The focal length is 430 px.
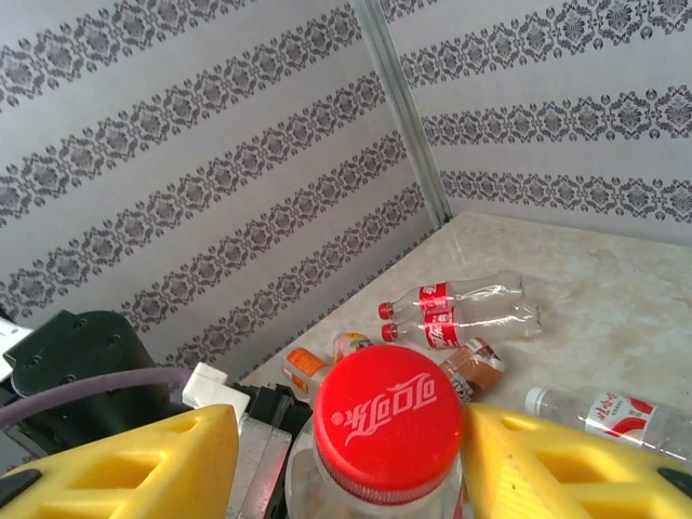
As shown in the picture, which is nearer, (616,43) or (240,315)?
(616,43)

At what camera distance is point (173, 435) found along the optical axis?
0.075m

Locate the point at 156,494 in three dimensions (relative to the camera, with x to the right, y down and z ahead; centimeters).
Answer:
(-2.6, 3.2, 5.8)

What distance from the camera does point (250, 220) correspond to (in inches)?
32.65

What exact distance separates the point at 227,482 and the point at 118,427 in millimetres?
155

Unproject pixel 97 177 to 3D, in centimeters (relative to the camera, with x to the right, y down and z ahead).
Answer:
(-40.2, -14.0, 68.3)

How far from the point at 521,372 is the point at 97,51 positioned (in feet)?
2.559

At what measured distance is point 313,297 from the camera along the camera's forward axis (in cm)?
94.0

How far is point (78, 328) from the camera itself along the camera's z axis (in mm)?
224

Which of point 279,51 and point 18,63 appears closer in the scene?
point 18,63

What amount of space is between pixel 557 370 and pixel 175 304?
0.642m

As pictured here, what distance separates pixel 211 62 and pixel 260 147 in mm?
165

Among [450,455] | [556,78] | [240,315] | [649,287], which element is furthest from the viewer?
[240,315]

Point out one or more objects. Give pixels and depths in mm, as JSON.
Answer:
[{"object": "red cap", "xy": [387, 422], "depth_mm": 83}]

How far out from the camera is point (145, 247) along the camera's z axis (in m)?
0.742

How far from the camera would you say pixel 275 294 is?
2.924 ft

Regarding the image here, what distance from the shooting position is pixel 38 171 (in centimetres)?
64.1

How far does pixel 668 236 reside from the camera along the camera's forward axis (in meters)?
0.648
